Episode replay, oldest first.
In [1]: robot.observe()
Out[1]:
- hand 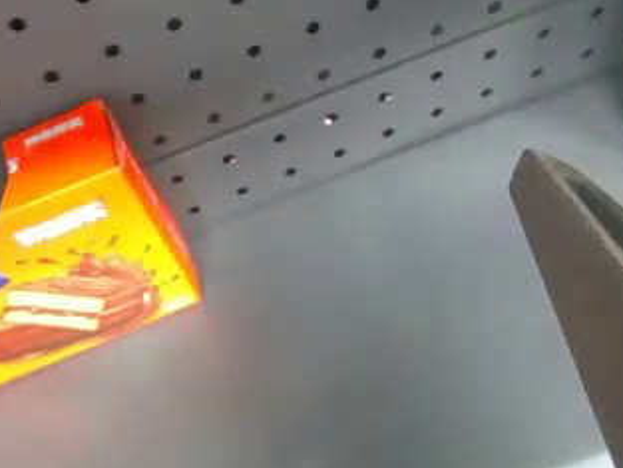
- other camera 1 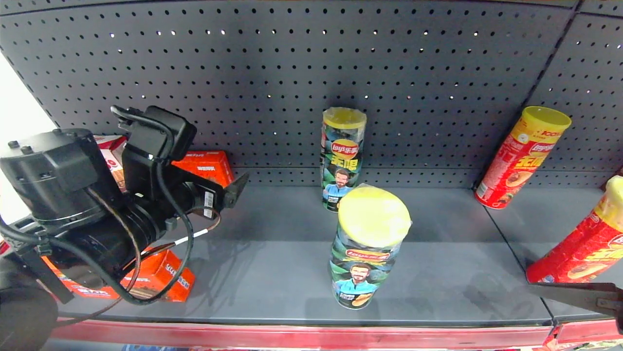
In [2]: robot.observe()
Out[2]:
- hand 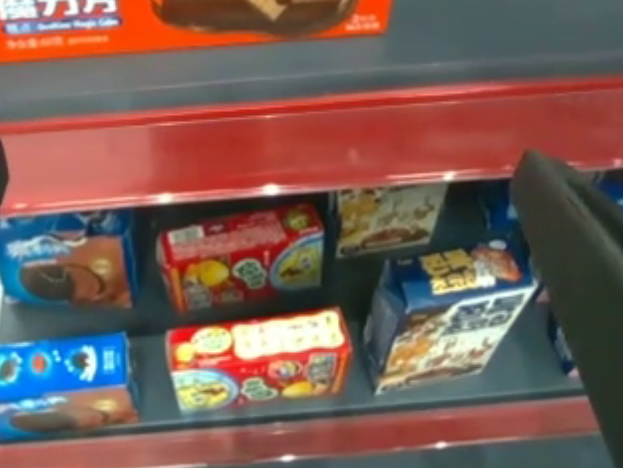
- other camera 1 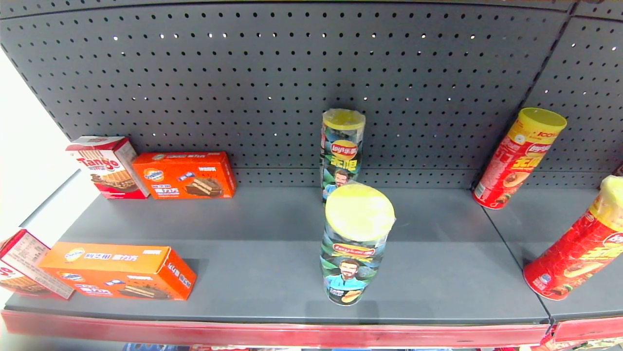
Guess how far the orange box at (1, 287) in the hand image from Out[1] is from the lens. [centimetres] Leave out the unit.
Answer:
24.2
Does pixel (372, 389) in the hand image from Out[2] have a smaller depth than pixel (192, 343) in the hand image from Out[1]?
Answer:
No.
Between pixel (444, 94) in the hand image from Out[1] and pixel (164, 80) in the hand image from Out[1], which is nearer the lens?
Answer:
pixel (164, 80) in the hand image from Out[1]
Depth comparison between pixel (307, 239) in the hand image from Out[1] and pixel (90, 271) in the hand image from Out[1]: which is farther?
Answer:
pixel (307, 239) in the hand image from Out[1]
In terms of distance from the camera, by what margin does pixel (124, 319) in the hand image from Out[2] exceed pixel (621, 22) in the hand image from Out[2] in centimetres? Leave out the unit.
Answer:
35.8
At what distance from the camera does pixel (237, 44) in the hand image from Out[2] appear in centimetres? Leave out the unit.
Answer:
27.9
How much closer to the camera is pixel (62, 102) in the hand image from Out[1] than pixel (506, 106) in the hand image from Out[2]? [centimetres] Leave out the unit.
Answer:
3.9
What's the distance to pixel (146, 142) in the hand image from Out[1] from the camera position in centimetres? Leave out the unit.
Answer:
27.0
